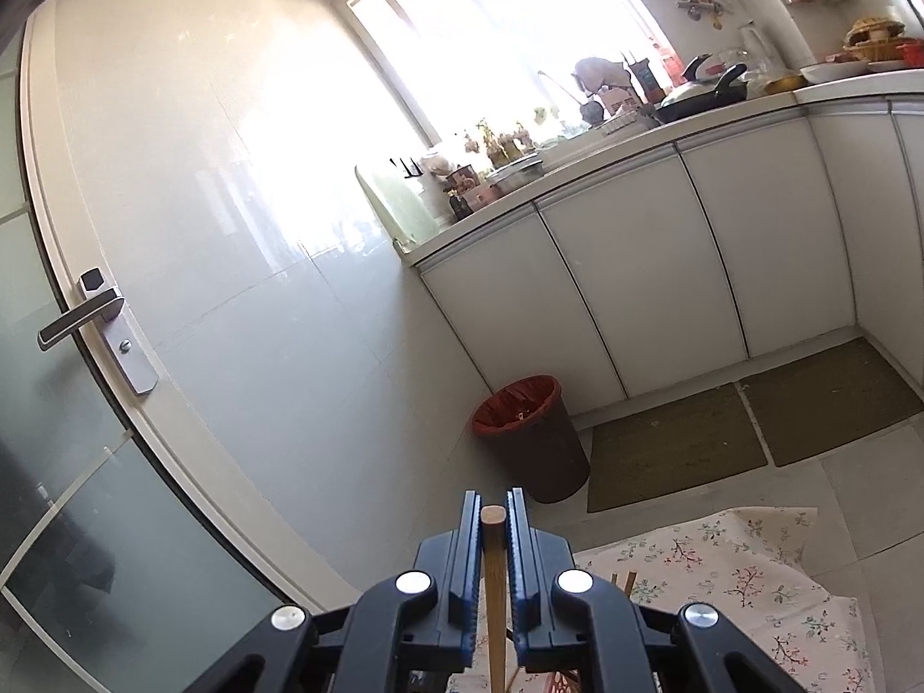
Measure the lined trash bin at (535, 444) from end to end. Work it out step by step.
True size ≈ 37.4 cm
Edges: (507, 385), (551, 503)
Size in pixels = √((551 - 507)² + (503 - 385)²) = 126 px
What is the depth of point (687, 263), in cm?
93.1
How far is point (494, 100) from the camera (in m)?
1.331
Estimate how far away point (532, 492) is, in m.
1.162
